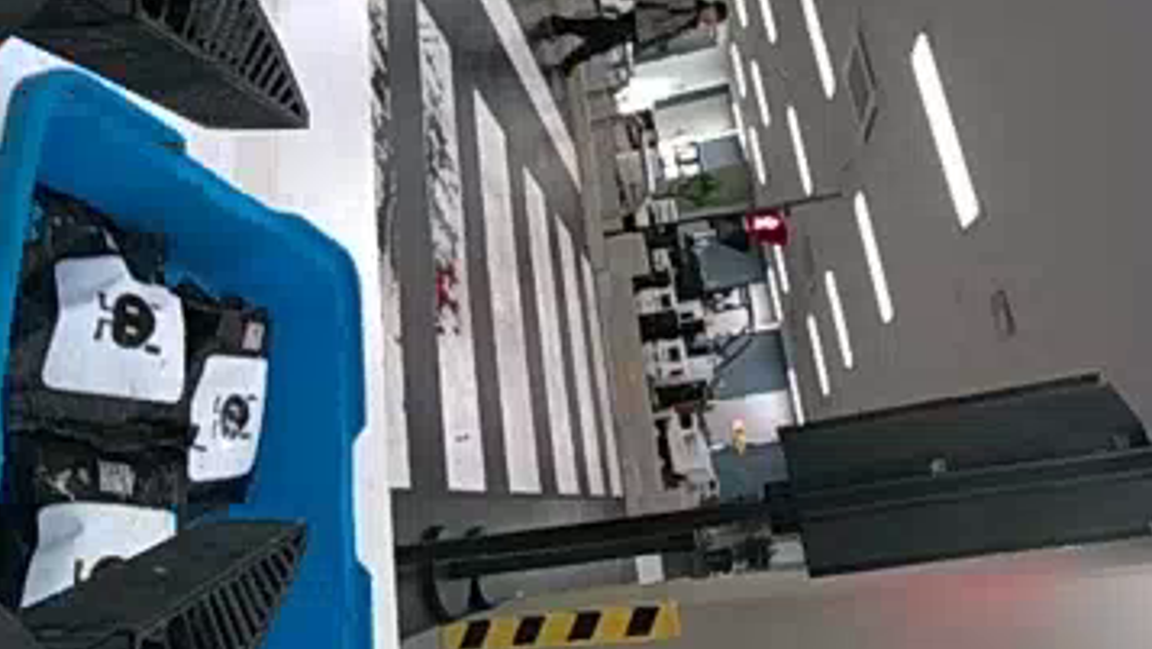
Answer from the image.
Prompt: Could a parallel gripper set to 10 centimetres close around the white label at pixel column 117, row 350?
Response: yes

